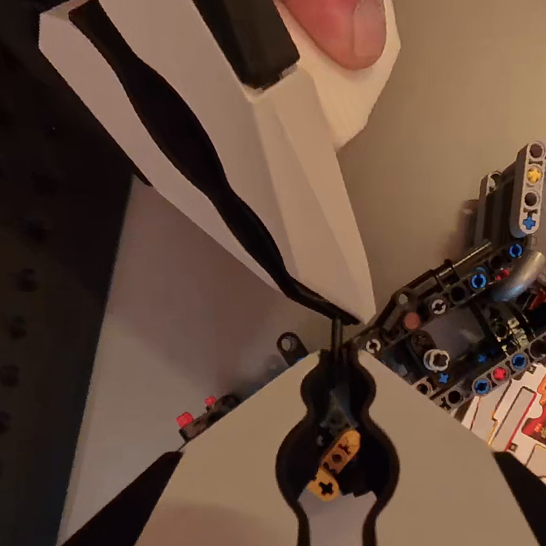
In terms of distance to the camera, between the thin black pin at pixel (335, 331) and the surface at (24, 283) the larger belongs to the surface at (24, 283).
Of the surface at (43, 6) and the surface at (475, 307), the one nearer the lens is the surface at (43, 6).
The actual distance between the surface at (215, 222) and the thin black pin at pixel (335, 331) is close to 4.5 centimetres.
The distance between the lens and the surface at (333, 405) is 17.1 centimetres.
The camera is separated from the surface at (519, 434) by 21.3 centimetres.
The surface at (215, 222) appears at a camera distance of 14.5 centimetres.
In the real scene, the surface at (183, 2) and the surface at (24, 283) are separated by 17.1 centimetres, point to point.
